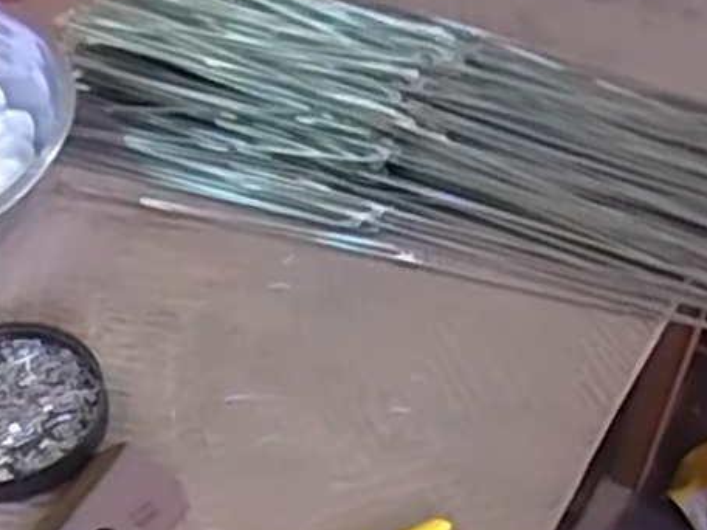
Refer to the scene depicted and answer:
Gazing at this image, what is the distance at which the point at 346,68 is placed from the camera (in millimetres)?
580

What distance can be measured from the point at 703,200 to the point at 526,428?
15.7cm

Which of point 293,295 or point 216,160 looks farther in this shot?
point 216,160

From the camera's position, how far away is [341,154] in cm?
55.7

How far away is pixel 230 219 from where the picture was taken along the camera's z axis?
1.805 ft

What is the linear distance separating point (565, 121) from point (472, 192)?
70mm

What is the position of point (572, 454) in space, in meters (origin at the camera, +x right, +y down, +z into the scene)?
(0.091, 0.079, 0.443)

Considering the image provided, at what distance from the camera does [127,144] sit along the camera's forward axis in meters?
0.588

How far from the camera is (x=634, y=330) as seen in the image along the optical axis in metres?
0.494

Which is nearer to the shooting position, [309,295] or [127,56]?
[309,295]

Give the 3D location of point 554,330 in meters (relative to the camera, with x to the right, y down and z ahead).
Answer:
(0.091, 0.031, 0.494)

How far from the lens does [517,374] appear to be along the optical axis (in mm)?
474

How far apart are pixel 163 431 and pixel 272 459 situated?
0.049 metres

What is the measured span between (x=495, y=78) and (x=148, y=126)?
0.190 m

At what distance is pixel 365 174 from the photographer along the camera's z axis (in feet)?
1.805

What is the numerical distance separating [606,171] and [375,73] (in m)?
0.130

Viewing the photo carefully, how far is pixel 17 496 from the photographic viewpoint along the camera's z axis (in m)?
0.422

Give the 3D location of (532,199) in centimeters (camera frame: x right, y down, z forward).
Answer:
(8.8, -3.1, 53.9)

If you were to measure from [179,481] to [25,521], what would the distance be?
0.063 metres

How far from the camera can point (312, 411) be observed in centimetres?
45.7
